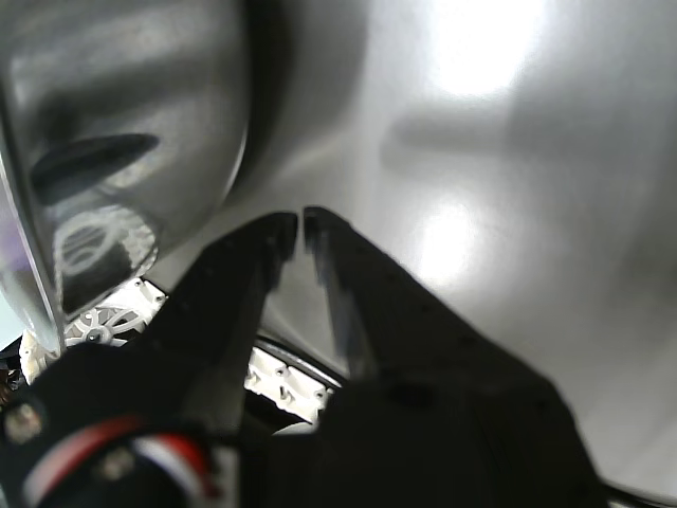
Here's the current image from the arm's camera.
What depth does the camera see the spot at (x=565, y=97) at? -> 3.9 in
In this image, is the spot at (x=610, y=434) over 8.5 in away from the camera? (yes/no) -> no
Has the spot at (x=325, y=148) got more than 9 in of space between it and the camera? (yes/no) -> no
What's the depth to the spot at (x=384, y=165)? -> 5.7 in
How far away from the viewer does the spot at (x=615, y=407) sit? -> 5.2 in
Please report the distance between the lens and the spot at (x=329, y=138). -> 6.0 in
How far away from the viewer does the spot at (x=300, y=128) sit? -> 6.2 in
